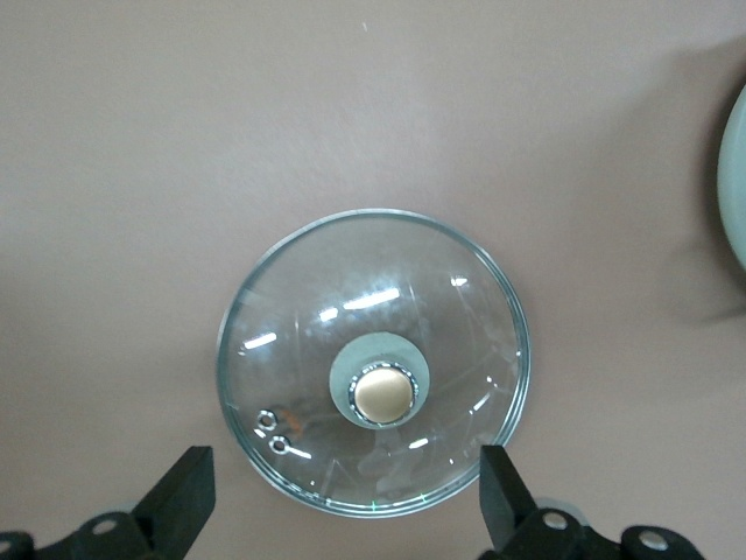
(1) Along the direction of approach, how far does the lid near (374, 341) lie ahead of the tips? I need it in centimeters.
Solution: 12.4 cm
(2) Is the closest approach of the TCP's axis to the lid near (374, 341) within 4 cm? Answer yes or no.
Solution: Yes
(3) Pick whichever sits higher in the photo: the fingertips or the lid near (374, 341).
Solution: The lid near (374, 341)
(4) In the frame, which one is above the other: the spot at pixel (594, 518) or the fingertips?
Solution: The fingertips
